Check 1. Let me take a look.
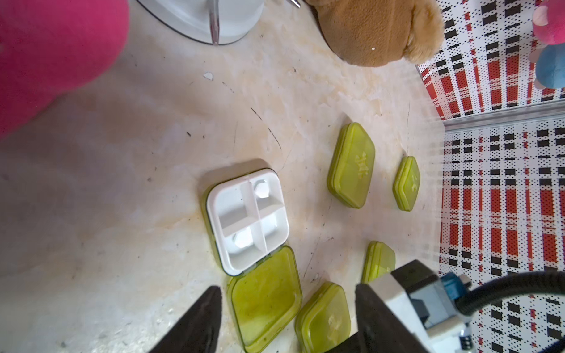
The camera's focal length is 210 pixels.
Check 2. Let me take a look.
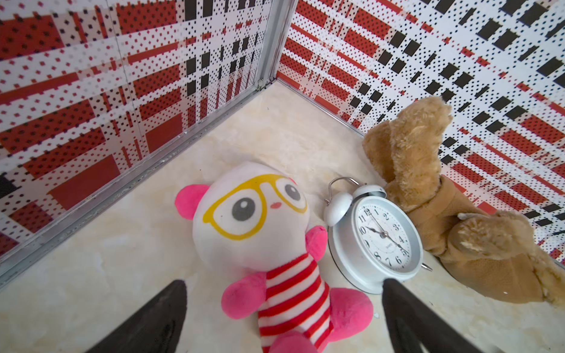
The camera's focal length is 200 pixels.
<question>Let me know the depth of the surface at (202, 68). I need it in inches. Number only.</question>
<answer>12.8</answer>
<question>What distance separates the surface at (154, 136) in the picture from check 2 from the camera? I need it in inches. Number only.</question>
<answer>12.3</answer>
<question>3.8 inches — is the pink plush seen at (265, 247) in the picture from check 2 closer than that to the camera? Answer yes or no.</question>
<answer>No</answer>
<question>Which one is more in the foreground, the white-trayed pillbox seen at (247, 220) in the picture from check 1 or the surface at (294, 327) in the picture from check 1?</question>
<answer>white-trayed pillbox seen at (247, 220) in the picture from check 1</answer>
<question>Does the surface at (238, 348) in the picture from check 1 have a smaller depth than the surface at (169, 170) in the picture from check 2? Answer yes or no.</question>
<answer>Yes</answer>
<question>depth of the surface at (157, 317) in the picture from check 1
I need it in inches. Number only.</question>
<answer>5.4</answer>
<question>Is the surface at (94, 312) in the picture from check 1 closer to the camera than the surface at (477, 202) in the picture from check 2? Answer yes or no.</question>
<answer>Yes</answer>
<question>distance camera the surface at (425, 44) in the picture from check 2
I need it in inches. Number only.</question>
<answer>14.6</answer>
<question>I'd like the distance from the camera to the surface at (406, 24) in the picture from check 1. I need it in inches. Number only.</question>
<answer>7.9</answer>
